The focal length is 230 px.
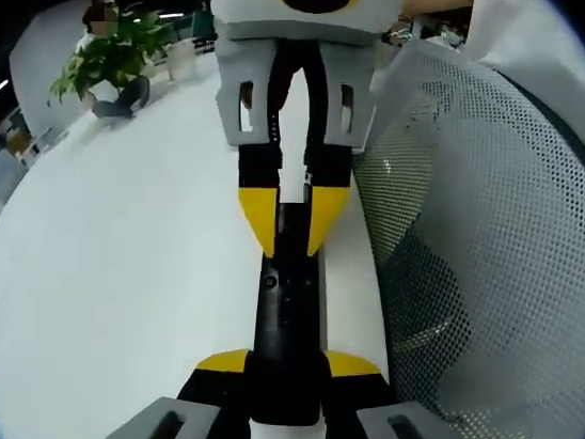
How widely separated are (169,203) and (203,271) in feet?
0.310

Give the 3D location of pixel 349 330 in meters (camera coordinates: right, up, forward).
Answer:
(0.038, -0.072, 0.132)

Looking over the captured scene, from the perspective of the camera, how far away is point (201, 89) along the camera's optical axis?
46.3 cm

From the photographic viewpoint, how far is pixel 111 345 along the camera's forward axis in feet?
0.373

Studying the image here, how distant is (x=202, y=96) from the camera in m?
0.418

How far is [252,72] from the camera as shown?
10.0cm

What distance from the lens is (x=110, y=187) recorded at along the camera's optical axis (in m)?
0.234

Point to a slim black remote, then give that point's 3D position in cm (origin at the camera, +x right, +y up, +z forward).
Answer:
(284, 315), at (-0.5, -6.1, 13.5)

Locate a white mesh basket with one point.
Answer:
[491, 241]

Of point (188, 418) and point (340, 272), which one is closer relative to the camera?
point (188, 418)

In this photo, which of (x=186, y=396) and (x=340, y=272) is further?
(x=340, y=272)

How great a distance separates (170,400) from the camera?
51mm

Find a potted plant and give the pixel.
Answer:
(114,55)

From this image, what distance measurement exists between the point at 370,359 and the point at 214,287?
0.120 meters

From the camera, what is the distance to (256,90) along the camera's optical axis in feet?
0.347

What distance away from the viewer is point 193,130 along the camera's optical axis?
30.6cm

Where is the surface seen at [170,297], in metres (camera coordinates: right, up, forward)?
(-0.093, -0.057, 0.145)

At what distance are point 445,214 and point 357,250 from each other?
0.251 ft

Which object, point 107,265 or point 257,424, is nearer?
point 257,424

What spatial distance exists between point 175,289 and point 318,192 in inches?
4.96

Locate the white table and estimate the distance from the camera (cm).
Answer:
[129,285], 14.9 cm
